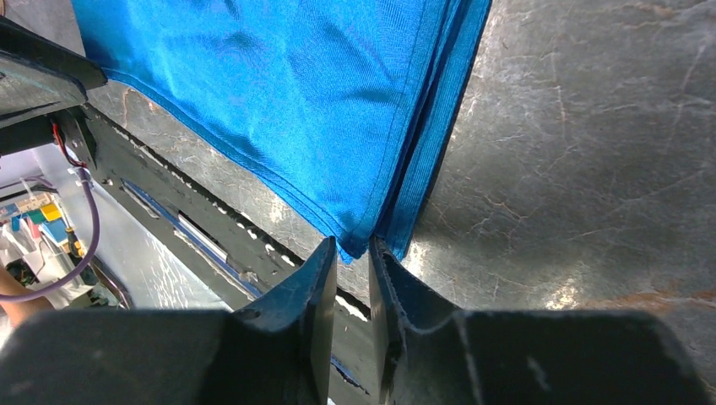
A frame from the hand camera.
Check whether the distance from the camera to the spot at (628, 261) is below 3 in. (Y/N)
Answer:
N.
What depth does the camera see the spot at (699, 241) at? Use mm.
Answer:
Roughly 87 mm.
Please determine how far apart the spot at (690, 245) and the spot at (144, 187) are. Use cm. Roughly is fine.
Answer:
Approximately 38 cm.
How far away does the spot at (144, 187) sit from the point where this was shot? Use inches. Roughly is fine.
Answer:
The depth is 13 in.
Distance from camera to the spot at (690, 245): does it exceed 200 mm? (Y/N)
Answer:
N.
